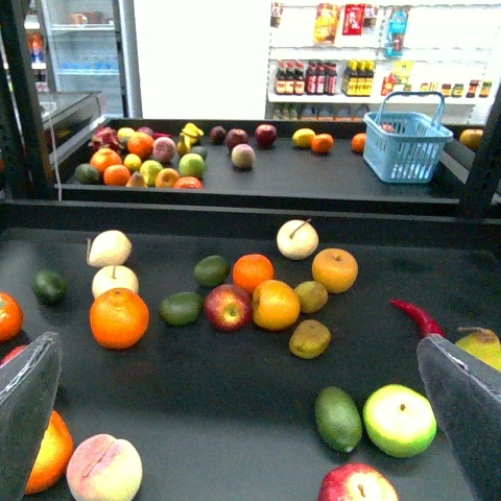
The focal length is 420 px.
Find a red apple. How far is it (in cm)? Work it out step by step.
Location: (227, 307)
Edge pixels: (218, 286), (239, 328)
Size in the image = √((239 - 218)² + (328 - 286)²) = 47 px
True size ≈ 8.1 cm
Distance from the camera = focal length · true size / size in the image = 420 · 8.1 / 47 = 72.4 cm
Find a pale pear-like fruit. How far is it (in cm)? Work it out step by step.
Location: (111, 247)
Edge pixels: (88, 248), (130, 248)
Size in the image = 130 - 88 = 42 px
True size ≈ 9.1 cm
Distance from the camera = focal length · true size / size in the image = 420 · 9.1 / 42 = 91.0 cm
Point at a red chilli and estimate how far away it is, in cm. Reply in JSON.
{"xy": [426, 323], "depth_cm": 70.1}
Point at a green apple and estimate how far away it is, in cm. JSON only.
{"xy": [398, 416], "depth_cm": 51.4}
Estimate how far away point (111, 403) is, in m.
0.60
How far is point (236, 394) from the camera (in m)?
0.61
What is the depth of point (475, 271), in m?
0.86
